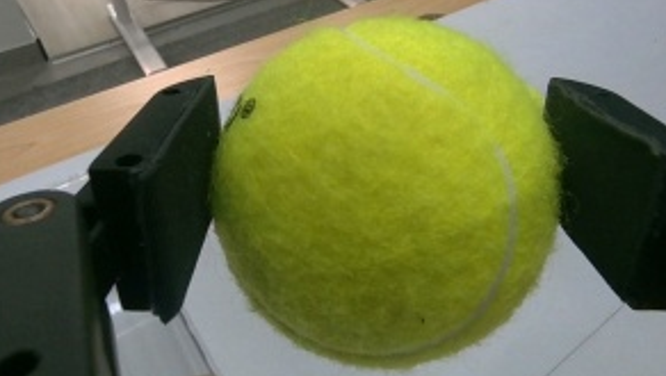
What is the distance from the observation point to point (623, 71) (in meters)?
0.437

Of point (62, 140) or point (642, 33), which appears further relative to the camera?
point (642, 33)

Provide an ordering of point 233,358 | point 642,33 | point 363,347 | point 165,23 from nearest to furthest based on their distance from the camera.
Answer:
point 363,347 < point 233,358 < point 642,33 < point 165,23

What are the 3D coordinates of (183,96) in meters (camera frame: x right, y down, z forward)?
(-0.030, -0.018, 0.099)

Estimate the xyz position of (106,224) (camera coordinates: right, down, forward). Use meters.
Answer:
(-0.036, 0.006, 0.079)

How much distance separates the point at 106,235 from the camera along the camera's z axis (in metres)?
0.080

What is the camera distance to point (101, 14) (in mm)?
1849

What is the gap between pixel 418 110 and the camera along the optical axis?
8.2cm

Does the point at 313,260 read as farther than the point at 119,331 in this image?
No

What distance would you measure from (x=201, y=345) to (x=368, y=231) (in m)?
0.210

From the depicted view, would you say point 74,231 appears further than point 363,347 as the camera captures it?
No

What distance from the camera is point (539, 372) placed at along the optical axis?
256mm

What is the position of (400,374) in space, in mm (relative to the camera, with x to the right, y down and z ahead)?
(34, 94, 255)

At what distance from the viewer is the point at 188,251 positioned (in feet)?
0.306

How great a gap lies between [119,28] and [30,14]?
16.31 inches

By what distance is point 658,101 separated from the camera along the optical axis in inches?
16.07

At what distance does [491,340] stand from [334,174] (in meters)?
0.219

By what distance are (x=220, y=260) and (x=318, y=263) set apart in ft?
0.734

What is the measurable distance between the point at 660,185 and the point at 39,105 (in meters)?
1.704

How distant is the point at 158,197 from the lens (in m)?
0.079

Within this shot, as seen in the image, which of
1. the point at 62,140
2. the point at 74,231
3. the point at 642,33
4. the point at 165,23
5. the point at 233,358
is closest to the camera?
the point at 74,231

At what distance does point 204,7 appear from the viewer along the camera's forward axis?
1890 mm

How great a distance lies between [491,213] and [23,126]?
450 millimetres
